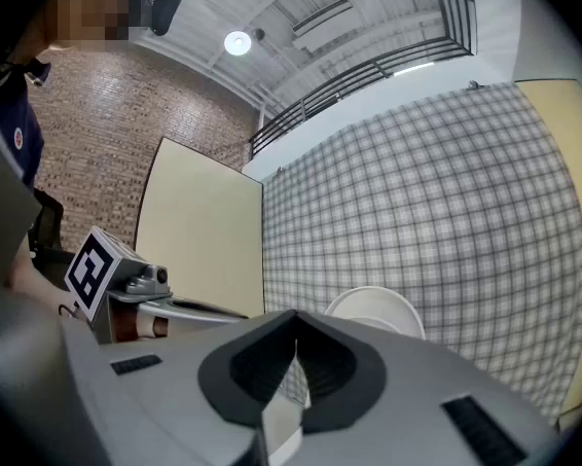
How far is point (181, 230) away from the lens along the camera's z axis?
0.77m

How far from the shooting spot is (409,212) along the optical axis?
518 millimetres

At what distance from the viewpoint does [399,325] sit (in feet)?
1.06

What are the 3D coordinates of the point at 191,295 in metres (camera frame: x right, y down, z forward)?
(-0.583, 0.365, 0.787)

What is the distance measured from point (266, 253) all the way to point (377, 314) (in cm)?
94.0

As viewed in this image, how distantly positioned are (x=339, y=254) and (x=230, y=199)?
811 millimetres

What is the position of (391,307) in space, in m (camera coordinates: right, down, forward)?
(0.280, 0.207, 0.364)

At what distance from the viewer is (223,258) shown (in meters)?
0.98

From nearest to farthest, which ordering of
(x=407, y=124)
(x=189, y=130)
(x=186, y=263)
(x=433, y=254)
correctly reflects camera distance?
(x=433, y=254) < (x=407, y=124) < (x=186, y=263) < (x=189, y=130)

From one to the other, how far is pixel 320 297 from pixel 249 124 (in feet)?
11.86

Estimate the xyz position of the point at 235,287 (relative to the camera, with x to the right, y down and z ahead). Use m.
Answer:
(-0.390, 0.384, 1.031)

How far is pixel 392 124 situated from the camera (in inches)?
22.38

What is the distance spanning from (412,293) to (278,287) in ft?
2.69

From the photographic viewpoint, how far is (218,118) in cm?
237.0

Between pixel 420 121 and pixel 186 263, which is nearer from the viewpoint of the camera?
pixel 420 121

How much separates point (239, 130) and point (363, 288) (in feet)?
11.34

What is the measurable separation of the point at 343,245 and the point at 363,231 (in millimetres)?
112

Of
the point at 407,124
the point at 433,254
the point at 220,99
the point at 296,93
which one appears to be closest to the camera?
the point at 433,254

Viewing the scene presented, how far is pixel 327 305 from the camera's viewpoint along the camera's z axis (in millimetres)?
728

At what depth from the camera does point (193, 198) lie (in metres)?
0.83

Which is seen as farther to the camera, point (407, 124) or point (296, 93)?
point (296, 93)

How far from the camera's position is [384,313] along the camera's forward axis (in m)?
0.36

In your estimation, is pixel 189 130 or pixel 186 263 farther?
pixel 189 130
